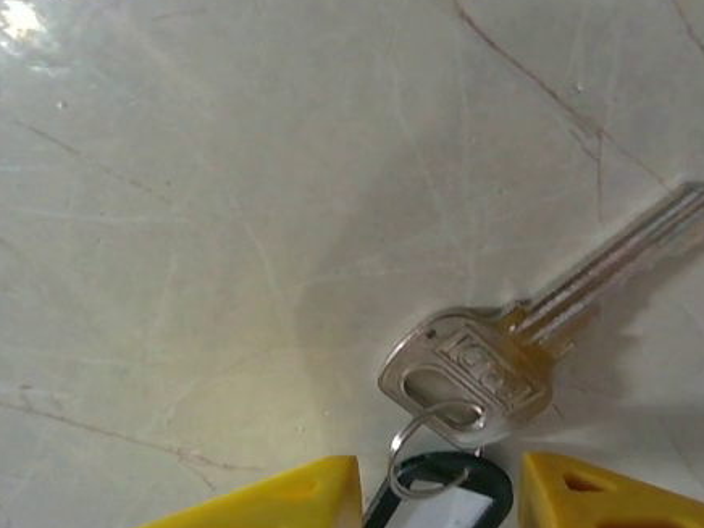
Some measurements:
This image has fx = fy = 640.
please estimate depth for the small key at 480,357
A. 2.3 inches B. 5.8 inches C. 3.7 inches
C.
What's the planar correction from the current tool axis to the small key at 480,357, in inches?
0.2 inches to the right, 0.7 inches up
